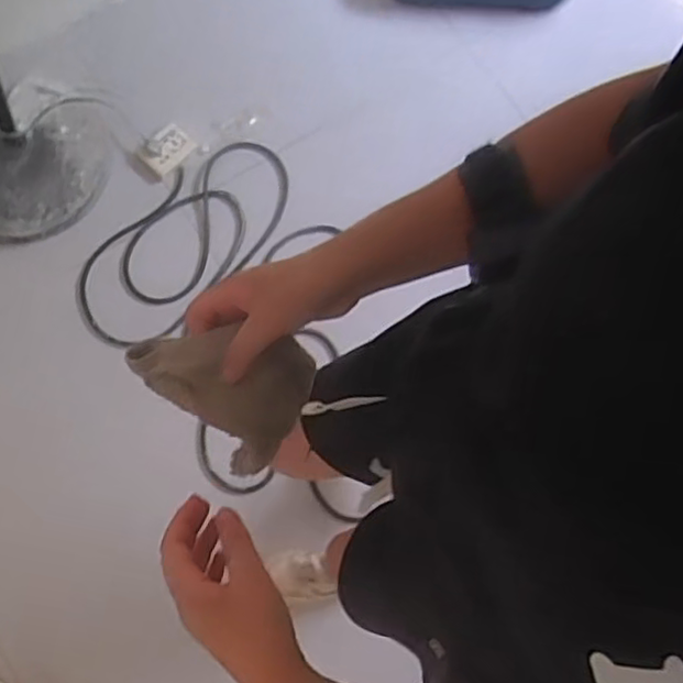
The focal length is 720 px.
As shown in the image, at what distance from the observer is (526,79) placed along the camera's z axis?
6.038 ft

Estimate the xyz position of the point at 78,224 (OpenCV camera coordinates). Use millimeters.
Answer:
(-557, -246, 1464)

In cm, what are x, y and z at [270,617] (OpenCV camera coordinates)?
(-4.5, 17.0, 43.2)

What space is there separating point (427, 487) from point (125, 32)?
1.432 meters

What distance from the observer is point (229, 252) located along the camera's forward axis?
5.092 feet

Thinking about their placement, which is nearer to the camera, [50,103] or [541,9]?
[50,103]

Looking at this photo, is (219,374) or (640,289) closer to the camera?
(640,289)

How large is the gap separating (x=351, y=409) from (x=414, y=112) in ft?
4.362

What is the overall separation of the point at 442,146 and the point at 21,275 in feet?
3.483

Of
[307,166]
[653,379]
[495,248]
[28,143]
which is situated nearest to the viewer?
[653,379]

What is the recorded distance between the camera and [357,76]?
1.714 metres

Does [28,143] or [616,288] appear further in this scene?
[28,143]

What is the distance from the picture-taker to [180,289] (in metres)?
1.492

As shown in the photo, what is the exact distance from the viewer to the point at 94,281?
1440mm

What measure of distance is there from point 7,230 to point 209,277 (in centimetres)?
43.6

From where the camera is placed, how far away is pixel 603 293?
1.356 ft

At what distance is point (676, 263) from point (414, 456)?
0.695 ft

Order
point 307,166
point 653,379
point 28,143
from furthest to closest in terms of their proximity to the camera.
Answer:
point 307,166, point 28,143, point 653,379

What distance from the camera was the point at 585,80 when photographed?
1868mm

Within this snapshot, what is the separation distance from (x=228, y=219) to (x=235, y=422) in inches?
44.67

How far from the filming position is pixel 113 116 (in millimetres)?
1524

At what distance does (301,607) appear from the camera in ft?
4.415

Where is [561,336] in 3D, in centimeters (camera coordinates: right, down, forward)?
(12.0, -0.2, 43.0)
